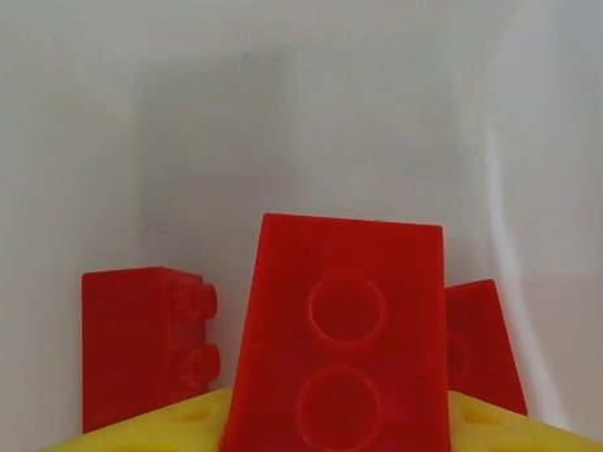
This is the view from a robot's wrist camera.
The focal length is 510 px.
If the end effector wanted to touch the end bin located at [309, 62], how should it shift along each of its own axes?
0.9 cm to the left, then 5.1 cm up, then 9.2 cm forward
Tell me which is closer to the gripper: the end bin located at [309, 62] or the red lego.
the red lego
